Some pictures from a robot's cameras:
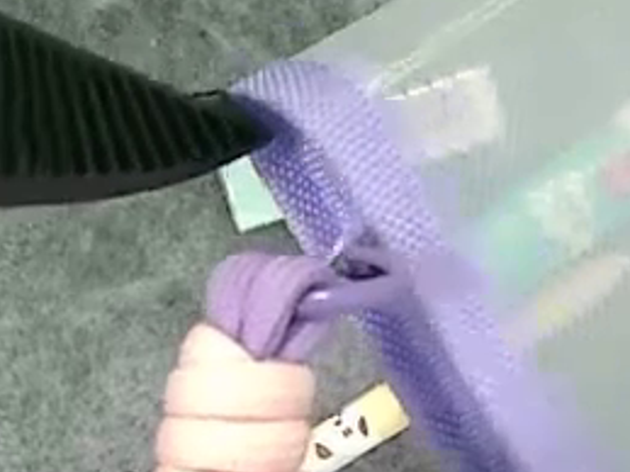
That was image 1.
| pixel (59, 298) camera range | 9.3 inches |
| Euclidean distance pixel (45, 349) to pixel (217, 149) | 4.0 inches |
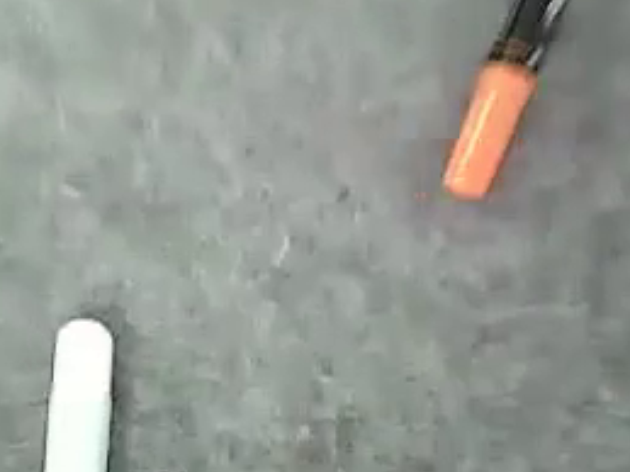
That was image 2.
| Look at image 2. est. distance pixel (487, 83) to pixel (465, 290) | 1.7 inches |
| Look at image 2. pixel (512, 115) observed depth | 8.8 inches |
